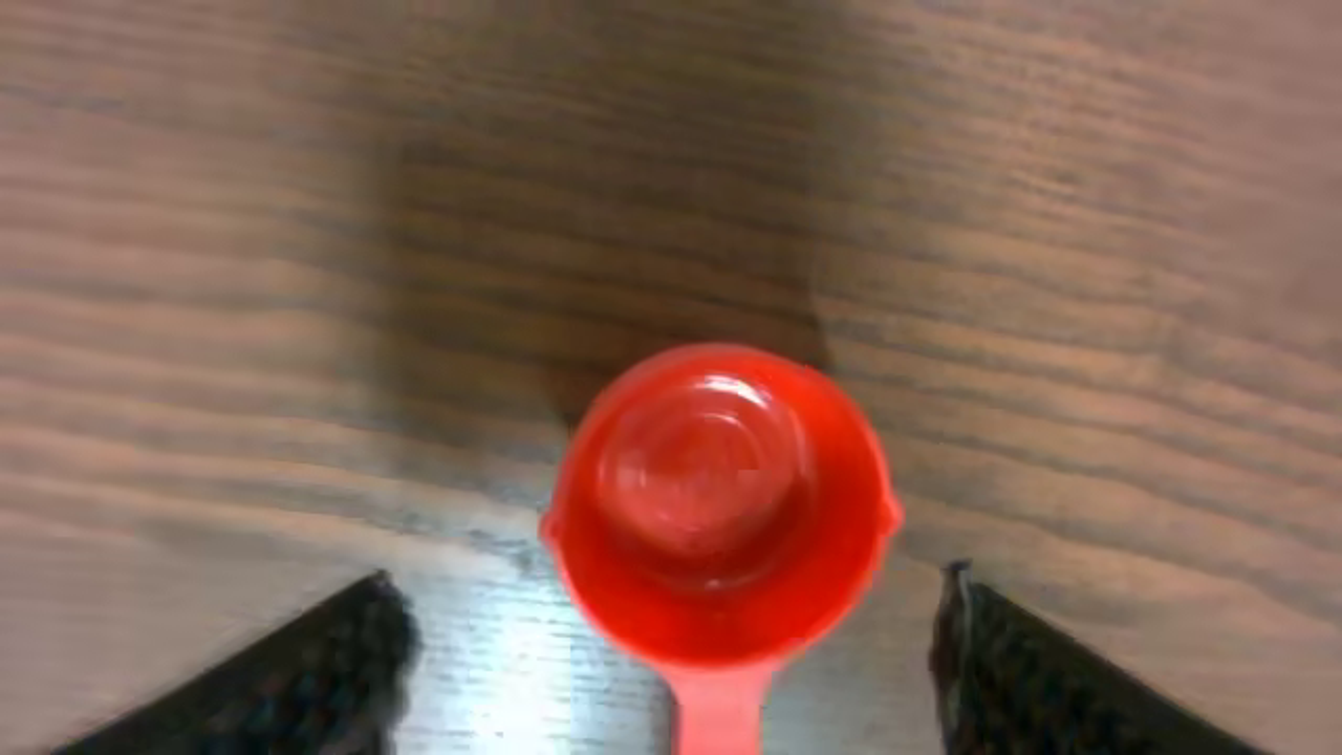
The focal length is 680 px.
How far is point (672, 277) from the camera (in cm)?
15.6
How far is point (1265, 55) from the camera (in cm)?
16.8
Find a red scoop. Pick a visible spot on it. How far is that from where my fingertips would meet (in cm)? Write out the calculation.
Where the fingertips would meet: pixel (670, 619), depth ~ 9.5 cm
Red scoop: pixel (720, 525), depth ~ 15.1 cm
Forward = object depth - fingertip depth = 15.1 - 9.5 = 5.6 cm
Right of the fingertips ~ 1.1 cm
Down from the fingertips ~ -0.1 cm
Distance = sqrt(forward**2 + right**2 + down**2) = sqrt(5.6**2 + 1.1**2 + (-0.1)**2) = 5.7 cm
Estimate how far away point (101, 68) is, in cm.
14.0
